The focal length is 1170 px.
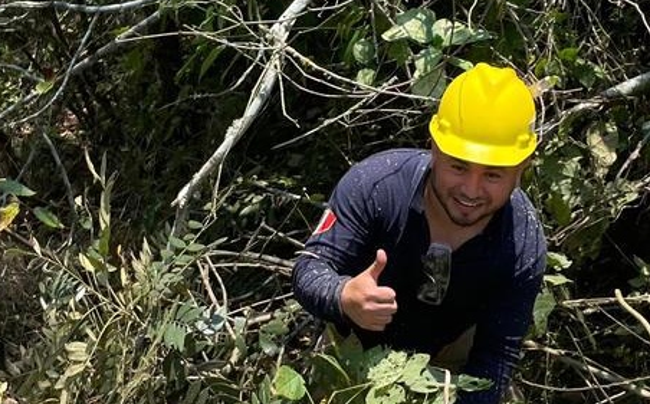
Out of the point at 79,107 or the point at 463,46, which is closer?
the point at 463,46

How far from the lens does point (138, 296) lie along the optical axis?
2.37 m

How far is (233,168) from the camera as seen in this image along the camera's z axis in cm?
332

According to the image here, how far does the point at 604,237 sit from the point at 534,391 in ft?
1.52

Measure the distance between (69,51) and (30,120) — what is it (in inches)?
17.0

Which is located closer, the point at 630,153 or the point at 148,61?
the point at 630,153

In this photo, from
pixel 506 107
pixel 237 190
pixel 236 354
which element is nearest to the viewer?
pixel 506 107

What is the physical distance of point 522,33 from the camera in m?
2.66

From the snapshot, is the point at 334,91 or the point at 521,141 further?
the point at 334,91

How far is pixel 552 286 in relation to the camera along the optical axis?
8.97ft

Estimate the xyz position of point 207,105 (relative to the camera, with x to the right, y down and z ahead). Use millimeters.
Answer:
(-347, -286, 3478)

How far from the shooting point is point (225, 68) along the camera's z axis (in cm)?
337

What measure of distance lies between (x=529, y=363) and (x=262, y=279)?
0.71 metres

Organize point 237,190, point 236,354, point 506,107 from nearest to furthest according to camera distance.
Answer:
point 506,107 → point 236,354 → point 237,190

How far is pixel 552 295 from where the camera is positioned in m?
2.70

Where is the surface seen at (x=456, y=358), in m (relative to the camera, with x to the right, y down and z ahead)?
(0.28, 0.33, 2.49)

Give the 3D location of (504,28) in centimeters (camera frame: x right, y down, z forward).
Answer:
(42, -41, 272)

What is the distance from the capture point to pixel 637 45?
3049 mm

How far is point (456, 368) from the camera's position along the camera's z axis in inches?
97.7

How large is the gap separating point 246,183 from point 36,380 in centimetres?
87

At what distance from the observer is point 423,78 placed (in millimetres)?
2561

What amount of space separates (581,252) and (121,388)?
114 centimetres

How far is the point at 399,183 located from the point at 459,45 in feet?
1.46
